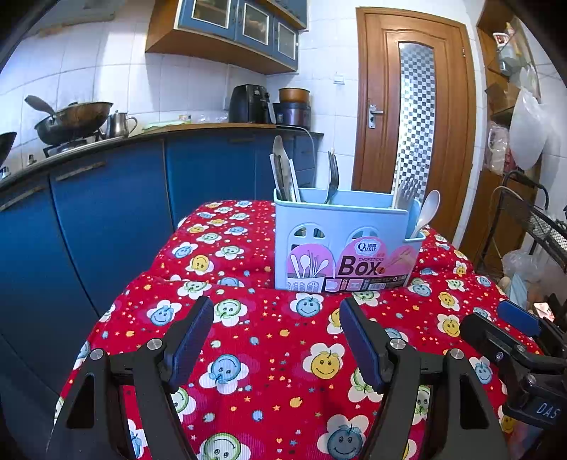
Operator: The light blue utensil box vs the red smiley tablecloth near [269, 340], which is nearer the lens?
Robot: The red smiley tablecloth.
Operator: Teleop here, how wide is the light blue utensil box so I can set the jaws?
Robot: 0.125m.
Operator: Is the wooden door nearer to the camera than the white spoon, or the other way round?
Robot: The white spoon.
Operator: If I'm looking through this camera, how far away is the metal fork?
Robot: 0.240m.
